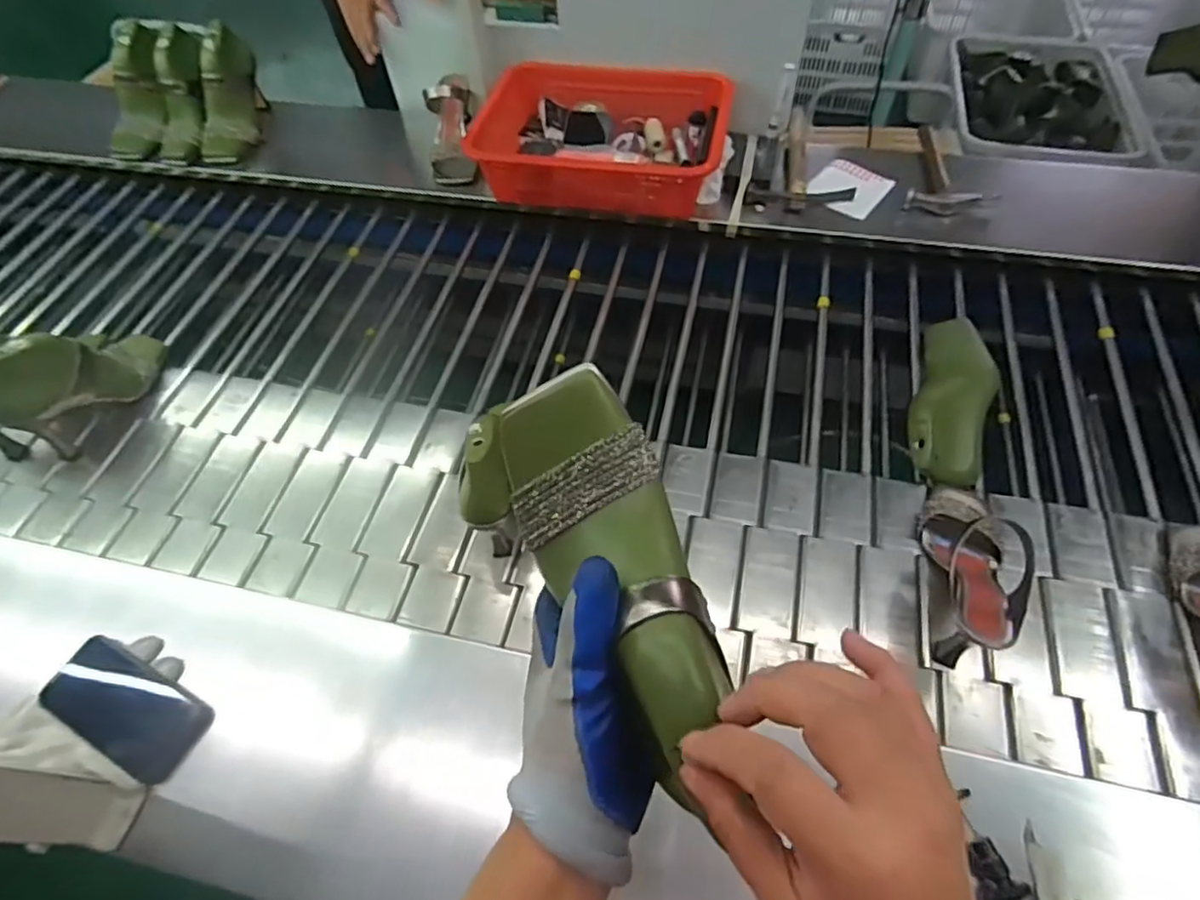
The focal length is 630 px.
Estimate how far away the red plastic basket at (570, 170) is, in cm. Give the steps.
Endpoints: (467, 131), (723, 148)
Actual span ≈ 42.4 cm
Span in the image = sqrt((723 - 467)^2 + (148 - 131)^2) = 257 px
Depth = focal length * actual span / span in the image = 630 * 42.4 / 257 = 103.9 cm
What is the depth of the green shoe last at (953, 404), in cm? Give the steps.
Endpoints: (968, 319), (934, 485)
Actual span ≈ 21.4 cm
Span in the image = sqrt((968 - 934)^2 + (485 - 319)^2) = 169 px
Depth = focal length * actual span / span in the image = 630 * 21.4 / 169 = 79.8 cm
